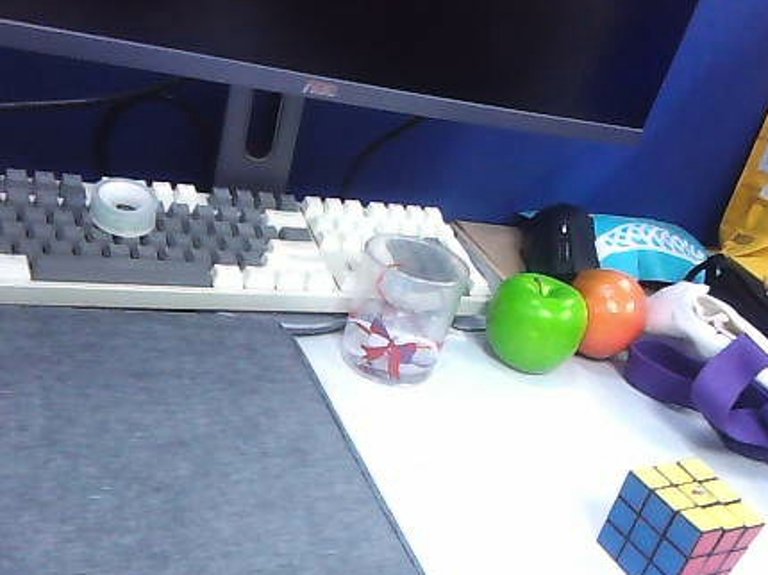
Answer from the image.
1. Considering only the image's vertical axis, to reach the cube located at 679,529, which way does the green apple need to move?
down
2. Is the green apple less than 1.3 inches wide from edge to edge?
no
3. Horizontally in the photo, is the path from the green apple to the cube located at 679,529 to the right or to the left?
right
